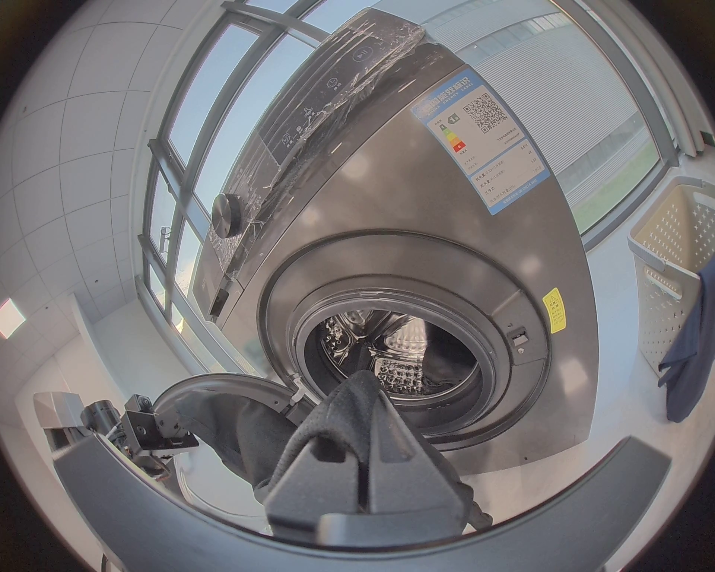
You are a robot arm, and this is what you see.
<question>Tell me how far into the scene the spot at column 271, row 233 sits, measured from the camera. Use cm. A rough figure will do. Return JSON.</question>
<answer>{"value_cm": 21}</answer>
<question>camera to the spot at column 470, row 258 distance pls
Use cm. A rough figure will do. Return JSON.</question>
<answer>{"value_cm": 16}</answer>
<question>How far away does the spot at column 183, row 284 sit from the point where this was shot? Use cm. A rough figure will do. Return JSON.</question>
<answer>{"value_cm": 192}</answer>
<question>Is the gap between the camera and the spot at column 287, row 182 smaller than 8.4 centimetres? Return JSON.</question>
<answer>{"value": false}</answer>
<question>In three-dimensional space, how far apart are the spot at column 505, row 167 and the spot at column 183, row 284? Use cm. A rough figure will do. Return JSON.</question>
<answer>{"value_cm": 293}</answer>
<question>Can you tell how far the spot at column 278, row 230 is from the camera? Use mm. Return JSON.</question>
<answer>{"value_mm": 208}</answer>
